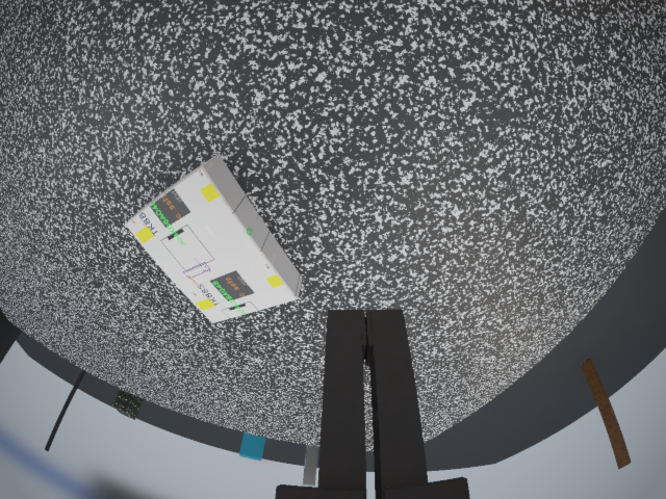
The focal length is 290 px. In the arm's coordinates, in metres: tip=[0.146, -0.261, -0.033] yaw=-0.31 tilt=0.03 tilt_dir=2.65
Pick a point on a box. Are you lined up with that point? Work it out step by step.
Box: at (215, 244)
Where the gripper would land: (361, 235)
Offset right in the image ~ -0.082 m
Offset up in the image ~ 0.006 m (measured parallel to the ground, though from here the point appears below the landing spot)
Image right, in the arm's axes = (cos(yaw), sin(yaw)) = (cos(-0.31), sin(-0.31)) = (0.952, -0.305)
Image up, in the arm's axes = (-sin(yaw), cos(yaw)) = (0.305, 0.952)
Move = offset right * image right + offset up * image up = -0.082 * (0.952, -0.305) + 0.006 * (0.305, 0.952) = (-0.076, 0.031) m
Goal = tip + move = (0.146, -0.261) + (-0.076, 0.031) = (0.070, -0.230) m
Distance to move = sqrt((-0.076)**2 + 0.031**2) = 0.082 m
Lined up (within 0.02 m)? 0.082 >= 0.02, so no
